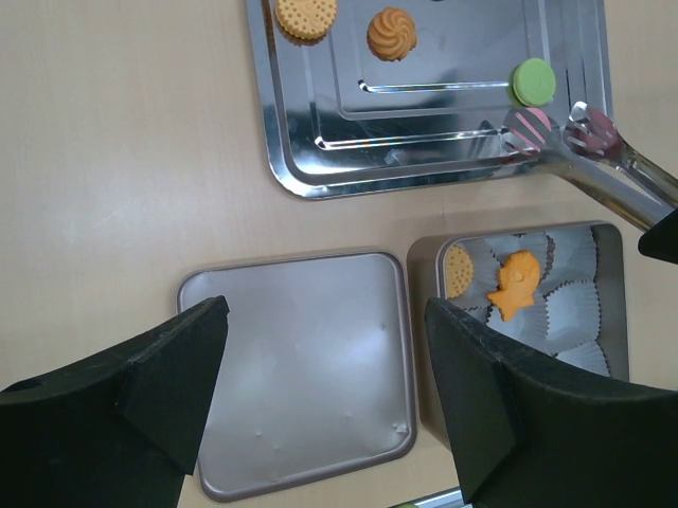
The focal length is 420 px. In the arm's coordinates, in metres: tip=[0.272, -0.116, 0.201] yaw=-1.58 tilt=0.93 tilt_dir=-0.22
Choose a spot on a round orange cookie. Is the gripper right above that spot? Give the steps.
Round orange cookie: pixel (392, 32)
Where the gripper would land: (269, 283)
Error right in the image ≈ 0.099 m
Error up in the image ≈ 0.206 m
Image right, in the arm's axes = (cos(yaw), sin(yaw)) = (cos(-1.58), sin(-1.58)) = (-0.009, -1.000)
Image up, in the arm's axes = (-sin(yaw), cos(yaw)) = (1.000, -0.009)
Move = error right × image right + error up × image up = 0.099 × (-0.009, -1.000) + 0.206 × (1.000, -0.009) = (0.205, -0.101) m
New position = tip + move = (0.272, -0.116) + (0.205, -0.101) = (0.477, -0.217) m
Distance to move = √(0.205² + (-0.101)²) = 0.229 m
Lined up (within 0.02 m)? 0.229 ≥ 0.02, so no
